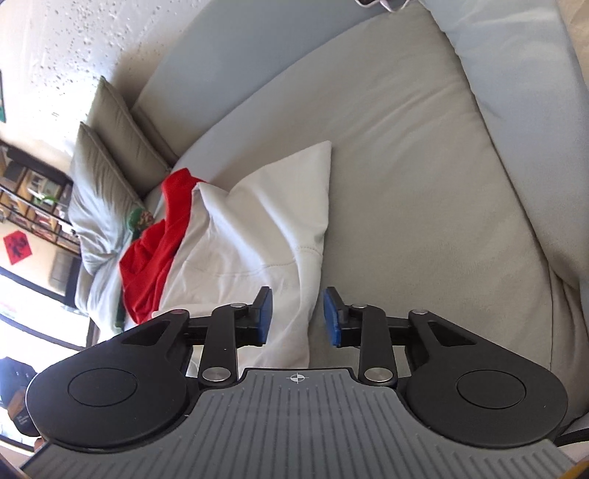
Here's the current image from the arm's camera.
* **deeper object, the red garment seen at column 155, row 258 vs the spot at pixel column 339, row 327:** The red garment seen at column 155, row 258
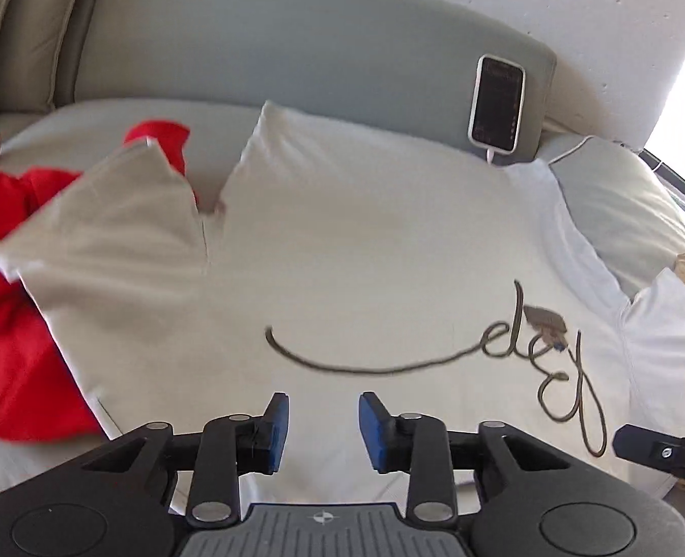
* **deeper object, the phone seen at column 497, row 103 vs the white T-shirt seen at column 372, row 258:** The phone
